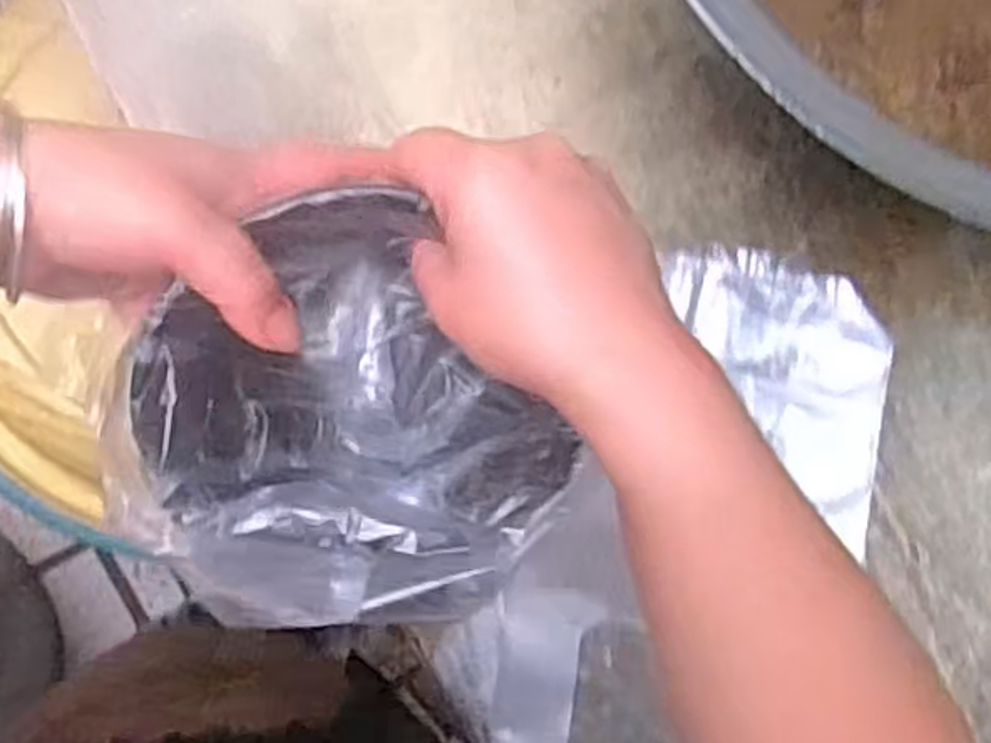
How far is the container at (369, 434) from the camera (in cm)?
37.8
